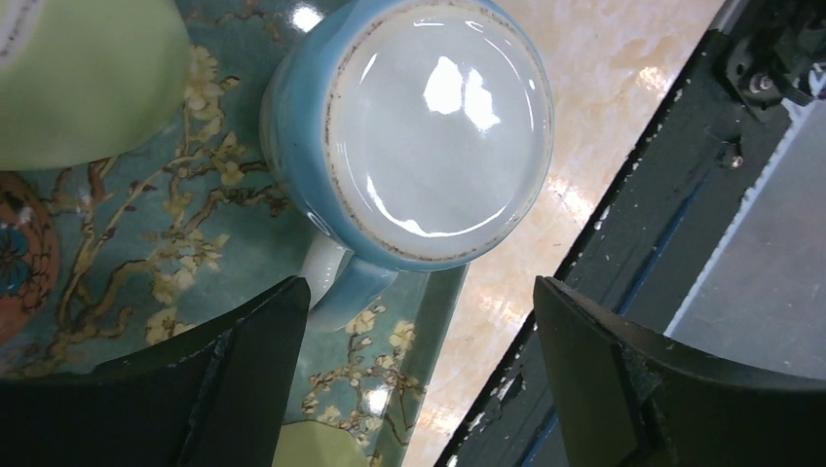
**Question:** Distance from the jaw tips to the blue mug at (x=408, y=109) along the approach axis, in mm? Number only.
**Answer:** 13

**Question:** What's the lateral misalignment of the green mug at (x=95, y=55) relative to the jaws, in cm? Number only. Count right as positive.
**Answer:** -6.4

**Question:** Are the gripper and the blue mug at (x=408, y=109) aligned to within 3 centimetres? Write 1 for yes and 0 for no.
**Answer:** 0

